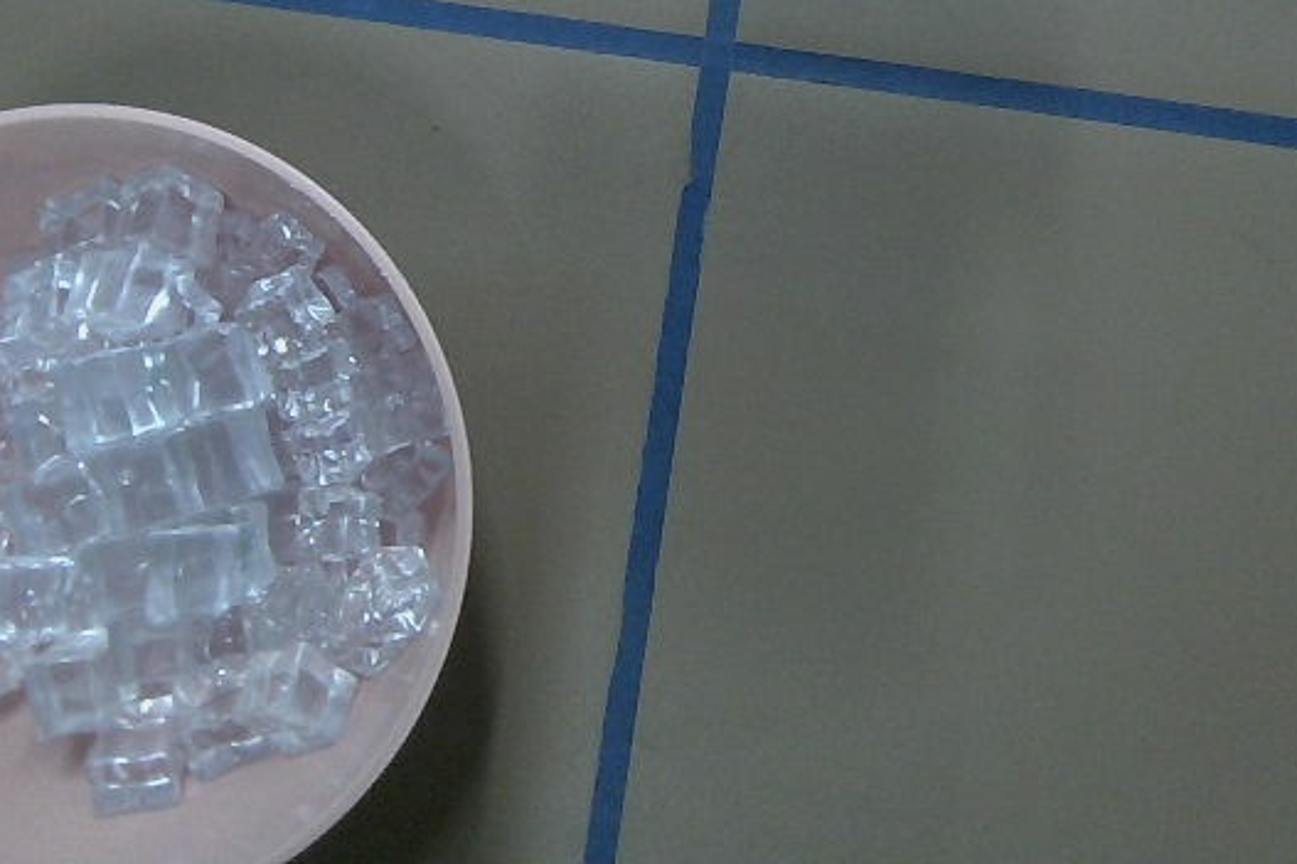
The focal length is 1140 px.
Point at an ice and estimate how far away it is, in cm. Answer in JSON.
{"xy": [131, 764], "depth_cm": 32.3}
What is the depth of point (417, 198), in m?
0.381
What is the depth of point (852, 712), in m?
0.368
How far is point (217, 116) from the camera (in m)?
0.385
